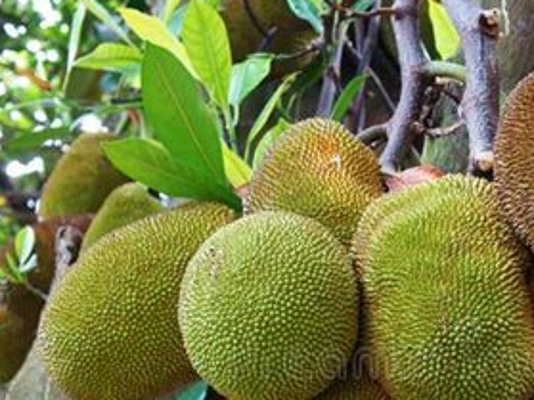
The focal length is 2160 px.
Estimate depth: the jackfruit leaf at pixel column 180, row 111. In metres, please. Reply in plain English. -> The distance between the lens and the jackfruit leaf at pixel column 180, row 111 is 1.879m.
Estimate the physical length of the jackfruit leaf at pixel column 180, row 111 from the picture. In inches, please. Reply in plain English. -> End to end, the jackfruit leaf at pixel column 180, row 111 spans about 5.0in.
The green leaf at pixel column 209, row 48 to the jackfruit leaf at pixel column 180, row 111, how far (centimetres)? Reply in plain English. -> Straight-line distance, the green leaf at pixel column 209, row 48 to the jackfruit leaf at pixel column 180, row 111: 19.4cm.
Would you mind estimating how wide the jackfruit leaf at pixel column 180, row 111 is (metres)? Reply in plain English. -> The true width of the jackfruit leaf at pixel column 180, row 111 is 0.076m.
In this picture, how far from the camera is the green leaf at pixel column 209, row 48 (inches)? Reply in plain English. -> The depth of the green leaf at pixel column 209, row 48 is 80.9in.
